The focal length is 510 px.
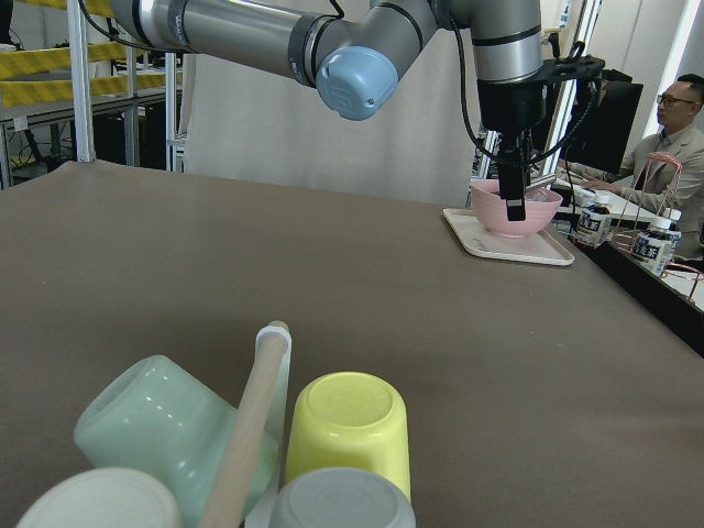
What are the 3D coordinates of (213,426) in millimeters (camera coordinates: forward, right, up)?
(254, -70, -82)

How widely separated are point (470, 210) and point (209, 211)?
0.617m

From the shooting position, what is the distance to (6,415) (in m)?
0.443

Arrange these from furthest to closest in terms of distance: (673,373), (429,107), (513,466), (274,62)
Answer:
(429,107), (673,373), (274,62), (513,466)

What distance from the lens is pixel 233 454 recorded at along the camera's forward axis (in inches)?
7.80

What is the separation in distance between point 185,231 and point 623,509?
2.536 feet

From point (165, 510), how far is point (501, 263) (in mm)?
858

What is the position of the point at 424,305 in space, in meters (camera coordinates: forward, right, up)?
(0.753, 0.105, -0.064)

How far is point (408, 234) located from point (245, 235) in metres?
0.335

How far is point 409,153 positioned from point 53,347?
5.027 ft

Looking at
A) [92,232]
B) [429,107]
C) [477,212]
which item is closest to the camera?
[92,232]

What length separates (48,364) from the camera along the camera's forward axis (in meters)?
0.515

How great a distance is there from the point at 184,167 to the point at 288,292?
1.345m

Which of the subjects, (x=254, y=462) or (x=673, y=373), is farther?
(x=673, y=373)

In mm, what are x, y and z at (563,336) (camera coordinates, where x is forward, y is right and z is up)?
(712, 294, -103)

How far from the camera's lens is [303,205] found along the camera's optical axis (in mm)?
1175

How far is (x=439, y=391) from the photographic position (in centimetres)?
55.7

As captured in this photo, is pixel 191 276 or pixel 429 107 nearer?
pixel 191 276

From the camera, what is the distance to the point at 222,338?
0.602 m

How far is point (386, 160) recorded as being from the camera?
189.8 centimetres

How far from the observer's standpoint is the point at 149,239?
2.842ft

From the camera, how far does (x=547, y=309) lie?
78.9cm

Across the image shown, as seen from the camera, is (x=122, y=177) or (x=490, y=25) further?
(x=122, y=177)
